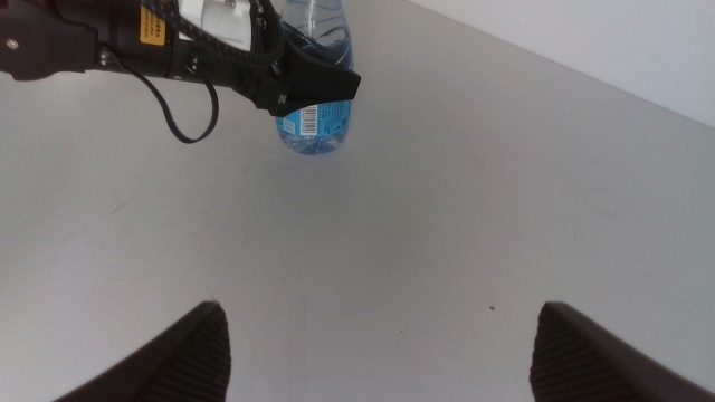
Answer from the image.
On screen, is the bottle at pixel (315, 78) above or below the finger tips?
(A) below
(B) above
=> B
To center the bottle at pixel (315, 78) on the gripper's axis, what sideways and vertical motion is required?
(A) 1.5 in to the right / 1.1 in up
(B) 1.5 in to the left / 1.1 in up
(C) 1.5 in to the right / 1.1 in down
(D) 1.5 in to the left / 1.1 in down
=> B
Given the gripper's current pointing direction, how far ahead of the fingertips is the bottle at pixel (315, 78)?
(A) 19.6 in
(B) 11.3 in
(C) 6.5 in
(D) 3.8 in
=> B
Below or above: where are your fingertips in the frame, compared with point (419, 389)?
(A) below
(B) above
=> B
